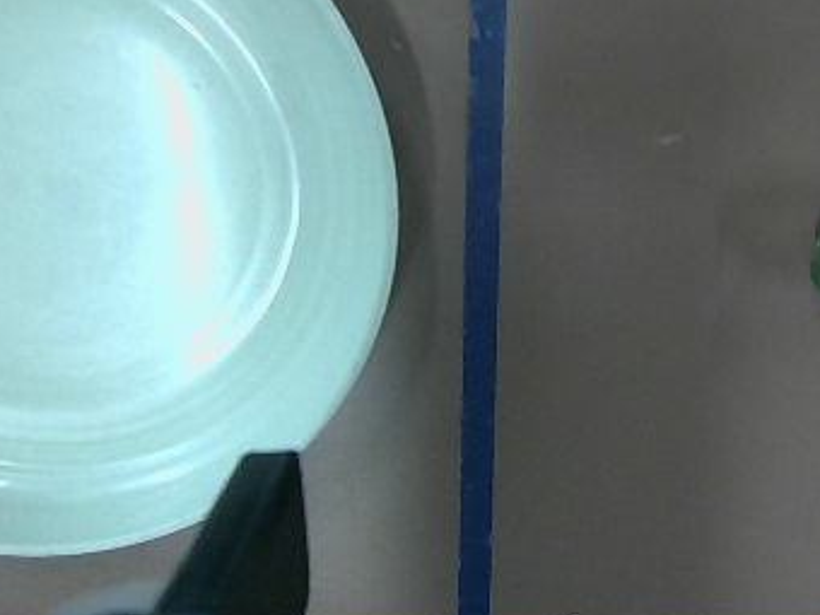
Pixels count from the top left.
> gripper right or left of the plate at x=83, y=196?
right
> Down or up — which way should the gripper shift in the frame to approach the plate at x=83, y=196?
up
